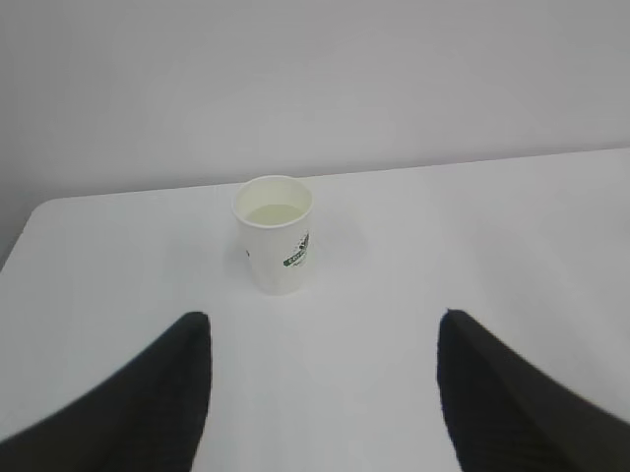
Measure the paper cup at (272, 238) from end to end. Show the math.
Physical size ≈ 12.7 cm
Endpoints: (272, 176), (272, 293)
Size in the image = 293 - 176 = 117 px
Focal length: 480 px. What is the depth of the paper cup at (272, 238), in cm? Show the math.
Depth = focal length × physical size / size in the image = 480 × 12.7 / 117 = 52.1 cm
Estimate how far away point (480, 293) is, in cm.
53.1
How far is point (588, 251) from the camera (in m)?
0.578
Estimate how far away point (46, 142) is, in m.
0.653
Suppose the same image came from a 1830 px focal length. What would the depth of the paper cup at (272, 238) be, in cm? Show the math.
Depth = focal length × physical size / size in the image = 1830 × 12.7 / 117 = 198.6 cm
